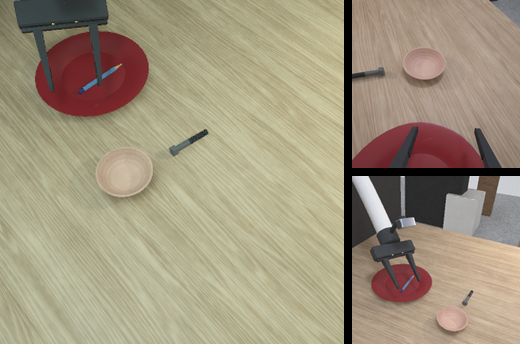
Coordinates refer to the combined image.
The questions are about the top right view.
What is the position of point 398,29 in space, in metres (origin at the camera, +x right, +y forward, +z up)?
(-0.098, 0.346, 0.142)

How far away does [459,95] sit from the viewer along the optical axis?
0.824ft

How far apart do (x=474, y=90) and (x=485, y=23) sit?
0.819 ft

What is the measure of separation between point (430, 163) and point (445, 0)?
1.589 ft

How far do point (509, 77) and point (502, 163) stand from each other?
176 millimetres

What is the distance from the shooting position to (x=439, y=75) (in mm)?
274

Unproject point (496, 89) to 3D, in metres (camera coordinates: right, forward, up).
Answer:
(0.128, 0.264, -0.011)

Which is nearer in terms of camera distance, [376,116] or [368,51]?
[376,116]

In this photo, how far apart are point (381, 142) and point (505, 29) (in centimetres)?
42.6

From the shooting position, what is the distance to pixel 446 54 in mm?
310

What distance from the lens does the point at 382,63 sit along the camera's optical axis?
0.929ft

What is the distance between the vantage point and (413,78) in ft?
0.876

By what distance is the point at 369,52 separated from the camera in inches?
11.73

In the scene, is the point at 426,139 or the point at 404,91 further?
the point at 404,91

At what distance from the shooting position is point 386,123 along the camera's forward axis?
8.53 inches

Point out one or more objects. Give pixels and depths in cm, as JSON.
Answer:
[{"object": "bowl", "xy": [424, 63], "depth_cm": 28.4}, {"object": "bolt", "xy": [365, 74], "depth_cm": 25.2}]

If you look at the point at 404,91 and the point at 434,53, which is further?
the point at 434,53

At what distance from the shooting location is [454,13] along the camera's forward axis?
40.9 centimetres
